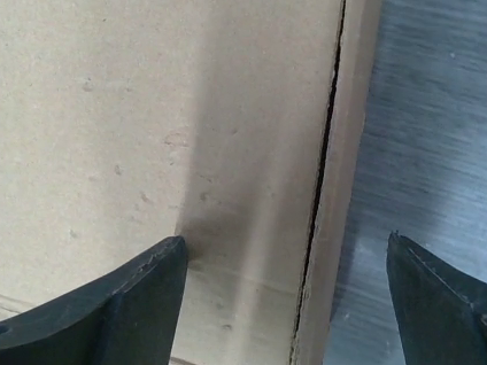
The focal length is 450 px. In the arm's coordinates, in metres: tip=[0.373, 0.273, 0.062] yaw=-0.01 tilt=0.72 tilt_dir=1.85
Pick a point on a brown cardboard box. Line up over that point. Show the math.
Brown cardboard box: at (132, 62)
Where the gripper would land: (291, 232)
Gap right in the picture ≈ -0.057 m
Gap up in the picture ≈ 0.060 m
Picture right, in the arm's axes = (cos(yaw), sin(yaw)) = (cos(-0.01), sin(-0.01)) = (1.000, -0.010)
Picture up, in the arm's axes = (-sin(yaw), cos(yaw)) = (0.010, 1.000)
Move = gap right × picture right + gap up × picture up = -0.057 × (1.000, -0.010) + 0.060 × (0.010, 1.000) = (-0.056, 0.061) m
Goal = tip + move = (0.373, 0.273) + (-0.056, 0.061) = (0.317, 0.334) m
Distance to move = √((-0.056)² + 0.061²) = 0.083 m
Lined up to begin with (within 0.02 m)? 0.083 ≥ 0.02, so no
